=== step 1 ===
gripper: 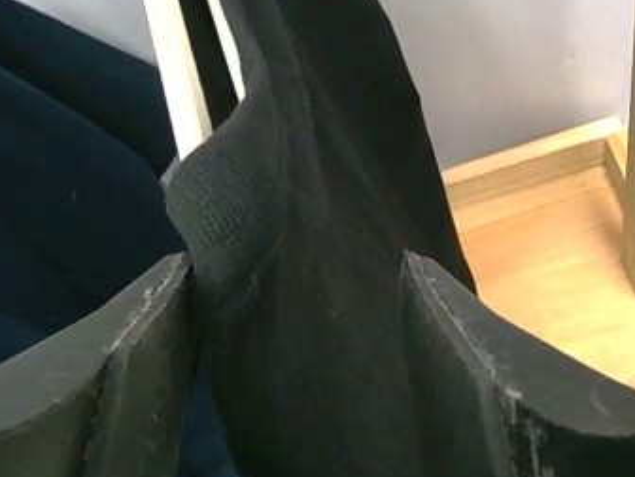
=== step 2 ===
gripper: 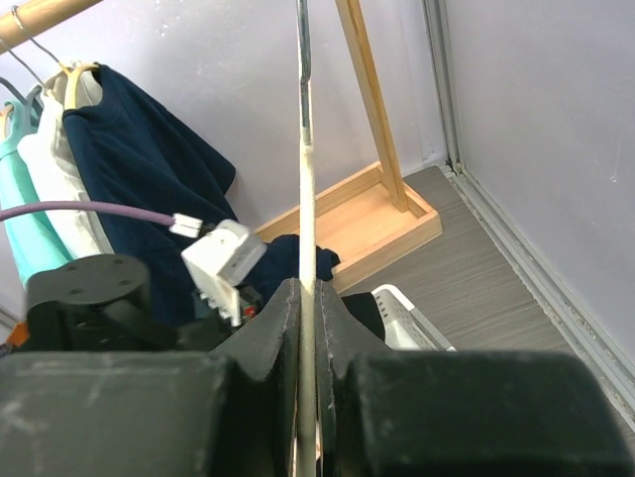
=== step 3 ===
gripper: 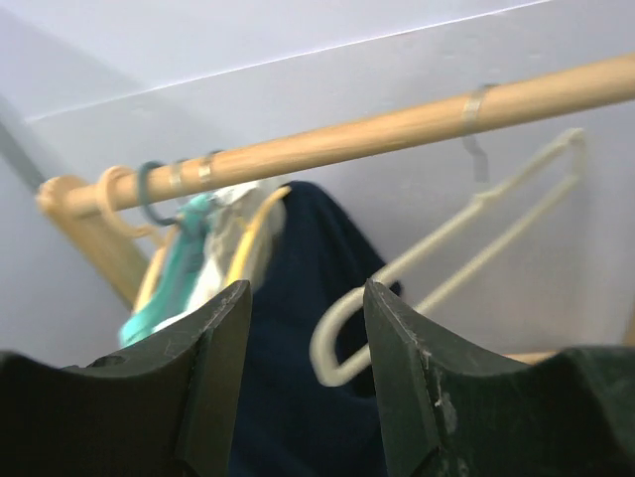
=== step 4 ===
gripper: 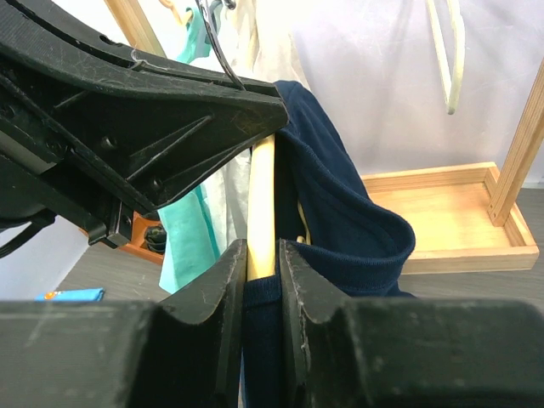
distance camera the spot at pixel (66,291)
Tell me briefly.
32.4 inches from the camera.

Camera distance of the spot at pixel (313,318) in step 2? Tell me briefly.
4.8 inches, roughly.

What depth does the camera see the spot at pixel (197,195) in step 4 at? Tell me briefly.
Looks like 14.5 inches.

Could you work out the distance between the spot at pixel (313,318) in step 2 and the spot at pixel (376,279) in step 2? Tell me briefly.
24.4 inches

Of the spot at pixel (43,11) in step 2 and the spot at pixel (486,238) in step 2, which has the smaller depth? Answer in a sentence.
It looks like the spot at pixel (43,11) in step 2 is nearer.

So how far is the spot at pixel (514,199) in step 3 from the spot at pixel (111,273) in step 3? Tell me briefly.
approx 19.7 inches

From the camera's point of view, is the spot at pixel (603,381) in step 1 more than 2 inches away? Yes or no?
yes

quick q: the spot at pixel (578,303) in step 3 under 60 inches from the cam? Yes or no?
yes

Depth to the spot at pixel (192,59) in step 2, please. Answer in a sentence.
It's about 27.8 inches away.

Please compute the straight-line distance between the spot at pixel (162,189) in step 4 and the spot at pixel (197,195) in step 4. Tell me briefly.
~8.1 inches

